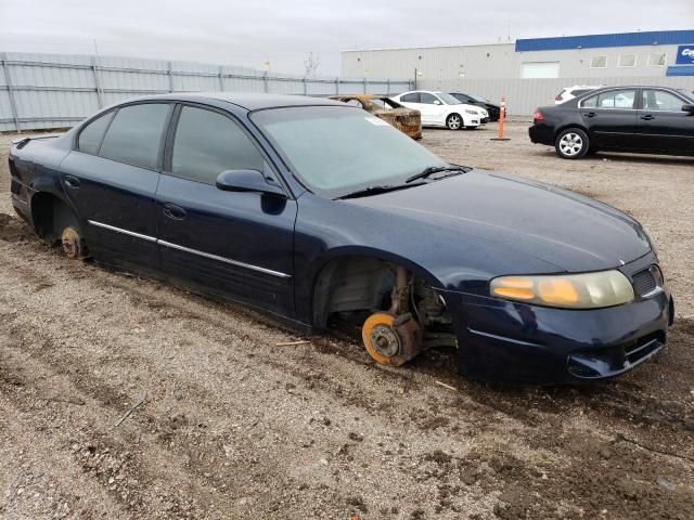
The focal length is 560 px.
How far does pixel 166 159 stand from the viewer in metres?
3.74

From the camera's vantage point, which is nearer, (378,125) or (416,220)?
(416,220)

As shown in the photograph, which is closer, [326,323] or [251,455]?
[251,455]

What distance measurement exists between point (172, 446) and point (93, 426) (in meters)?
0.44

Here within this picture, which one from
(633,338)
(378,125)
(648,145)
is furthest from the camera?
(648,145)

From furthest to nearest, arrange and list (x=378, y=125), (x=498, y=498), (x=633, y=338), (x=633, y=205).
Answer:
(x=633, y=205) > (x=378, y=125) > (x=633, y=338) > (x=498, y=498)

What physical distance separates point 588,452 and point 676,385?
2.87ft

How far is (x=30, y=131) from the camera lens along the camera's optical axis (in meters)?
18.2

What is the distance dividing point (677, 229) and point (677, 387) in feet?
13.2

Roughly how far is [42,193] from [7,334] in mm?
1570

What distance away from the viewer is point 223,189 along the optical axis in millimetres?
3152

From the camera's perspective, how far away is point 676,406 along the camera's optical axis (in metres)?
2.71

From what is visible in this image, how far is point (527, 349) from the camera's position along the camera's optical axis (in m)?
2.53

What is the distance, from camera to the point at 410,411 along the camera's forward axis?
2.72 m

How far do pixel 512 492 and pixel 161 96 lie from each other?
3412 millimetres

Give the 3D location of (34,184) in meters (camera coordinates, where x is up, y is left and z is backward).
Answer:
(0.63, 2.63, -4.68)

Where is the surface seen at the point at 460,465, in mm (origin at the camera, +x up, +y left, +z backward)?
(-858, -473, -2328)

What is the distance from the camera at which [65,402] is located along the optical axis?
2.80 m

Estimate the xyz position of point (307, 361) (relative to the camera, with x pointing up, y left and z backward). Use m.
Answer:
(-0.59, 0.23, -3.23)

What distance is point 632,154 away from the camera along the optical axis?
1336 centimetres

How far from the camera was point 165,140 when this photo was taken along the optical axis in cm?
379

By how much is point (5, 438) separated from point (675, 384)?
129 inches

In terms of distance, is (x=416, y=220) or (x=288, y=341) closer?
(x=416, y=220)
